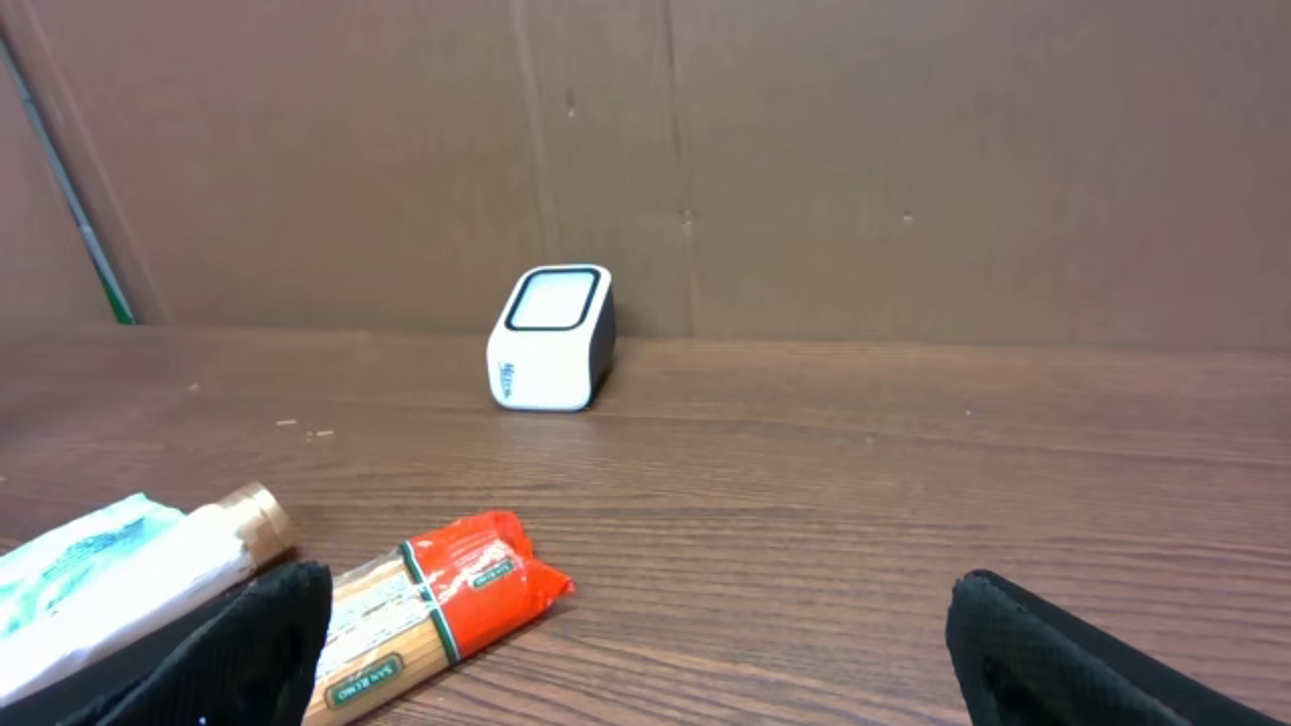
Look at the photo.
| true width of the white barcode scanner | 10.6 cm |
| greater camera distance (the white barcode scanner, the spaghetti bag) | the white barcode scanner |
